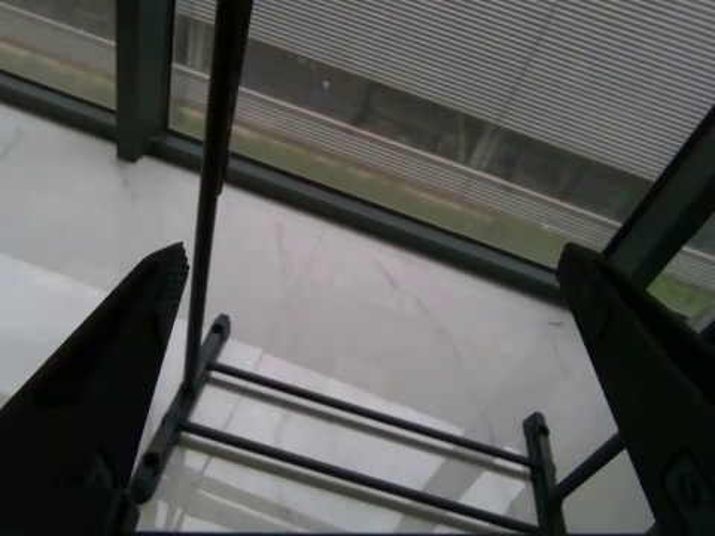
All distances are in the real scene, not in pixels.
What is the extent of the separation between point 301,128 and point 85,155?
0.61 meters

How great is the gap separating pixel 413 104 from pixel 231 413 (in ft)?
3.00

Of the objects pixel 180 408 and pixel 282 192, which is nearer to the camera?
pixel 180 408

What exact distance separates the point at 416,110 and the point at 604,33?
465 millimetres

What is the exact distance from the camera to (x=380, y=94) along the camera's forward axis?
1.32 m

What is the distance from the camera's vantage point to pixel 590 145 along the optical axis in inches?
51.61

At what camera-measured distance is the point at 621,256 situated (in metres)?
1.38

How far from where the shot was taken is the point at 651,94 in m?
1.23

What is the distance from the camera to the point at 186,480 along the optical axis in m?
0.76

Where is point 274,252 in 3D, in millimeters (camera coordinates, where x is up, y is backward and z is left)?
(40, -1253, 217)

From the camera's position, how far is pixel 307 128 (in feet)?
4.60

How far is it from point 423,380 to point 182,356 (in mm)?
513

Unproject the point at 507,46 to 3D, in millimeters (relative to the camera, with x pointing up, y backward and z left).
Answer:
(543, -1218, -364)

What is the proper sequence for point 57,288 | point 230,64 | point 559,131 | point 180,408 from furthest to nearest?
1. point 559,131
2. point 57,288
3. point 180,408
4. point 230,64

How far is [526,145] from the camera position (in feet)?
4.38

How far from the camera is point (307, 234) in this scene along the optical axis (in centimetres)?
135.0

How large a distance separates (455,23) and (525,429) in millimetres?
966

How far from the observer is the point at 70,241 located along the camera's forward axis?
3.477 feet

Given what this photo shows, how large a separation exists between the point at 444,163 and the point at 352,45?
403 millimetres

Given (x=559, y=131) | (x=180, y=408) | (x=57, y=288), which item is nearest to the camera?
(x=180, y=408)

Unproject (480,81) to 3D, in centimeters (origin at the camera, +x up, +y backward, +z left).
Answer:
(47.8, -126.7, -31.1)

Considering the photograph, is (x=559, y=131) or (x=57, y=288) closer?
(x=57, y=288)

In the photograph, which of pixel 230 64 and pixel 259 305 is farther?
pixel 259 305
